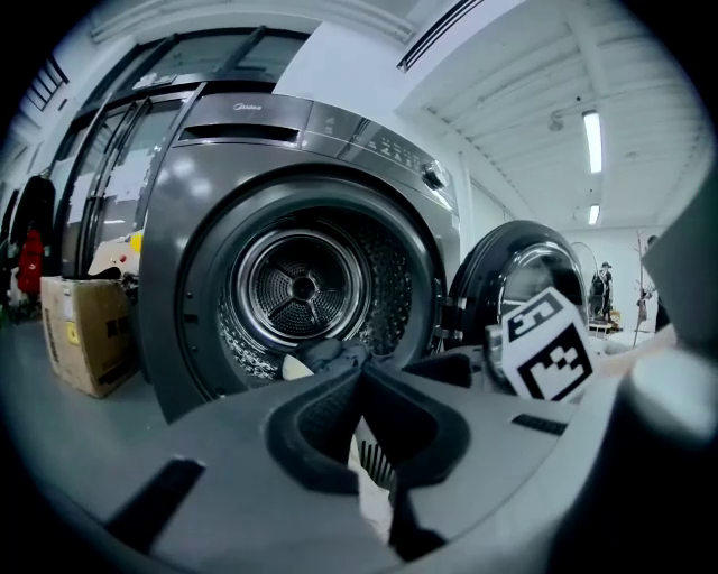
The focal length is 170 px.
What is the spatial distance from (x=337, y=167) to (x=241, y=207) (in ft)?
0.479

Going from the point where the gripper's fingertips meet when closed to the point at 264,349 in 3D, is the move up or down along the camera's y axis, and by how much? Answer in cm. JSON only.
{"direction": "down", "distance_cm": 19.3}

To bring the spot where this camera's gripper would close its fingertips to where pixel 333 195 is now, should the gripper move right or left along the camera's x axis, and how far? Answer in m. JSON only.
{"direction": "left", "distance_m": 0.047}

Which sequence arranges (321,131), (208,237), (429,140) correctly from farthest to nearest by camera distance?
(429,140) > (321,131) > (208,237)

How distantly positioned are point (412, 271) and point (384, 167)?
0.209 metres

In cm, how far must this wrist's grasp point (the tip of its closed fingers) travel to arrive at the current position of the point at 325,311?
63.6

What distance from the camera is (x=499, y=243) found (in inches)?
11.28

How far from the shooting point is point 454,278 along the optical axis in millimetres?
334

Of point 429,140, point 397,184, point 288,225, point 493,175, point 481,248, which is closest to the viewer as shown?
point 397,184

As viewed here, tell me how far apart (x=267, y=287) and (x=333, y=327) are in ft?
1.081

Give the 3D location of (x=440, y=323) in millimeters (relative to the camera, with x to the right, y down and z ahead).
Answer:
(176, 83, 342)

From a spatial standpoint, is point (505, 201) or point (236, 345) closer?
point (236, 345)

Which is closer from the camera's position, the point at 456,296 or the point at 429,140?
the point at 456,296

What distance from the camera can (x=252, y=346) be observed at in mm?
551

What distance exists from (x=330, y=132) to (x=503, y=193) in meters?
3.990

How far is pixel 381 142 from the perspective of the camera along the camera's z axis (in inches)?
9.86

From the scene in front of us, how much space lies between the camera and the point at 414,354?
0.339 m

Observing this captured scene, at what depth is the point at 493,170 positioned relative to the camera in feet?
6.893

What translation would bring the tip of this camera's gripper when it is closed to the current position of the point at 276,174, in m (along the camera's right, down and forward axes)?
(-0.119, -0.203, 0.080)

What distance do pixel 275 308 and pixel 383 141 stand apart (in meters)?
0.646

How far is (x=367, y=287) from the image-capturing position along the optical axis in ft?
2.440

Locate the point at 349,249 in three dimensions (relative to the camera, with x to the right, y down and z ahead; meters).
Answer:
(-0.044, -0.158, 0.732)

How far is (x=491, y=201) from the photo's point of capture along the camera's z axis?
2.463 metres

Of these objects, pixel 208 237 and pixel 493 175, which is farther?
pixel 493 175

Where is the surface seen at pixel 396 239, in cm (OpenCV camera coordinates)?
(7.0, -8.7, 30.9)

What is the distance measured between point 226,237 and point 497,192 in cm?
398.3

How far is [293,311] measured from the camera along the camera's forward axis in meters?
0.664
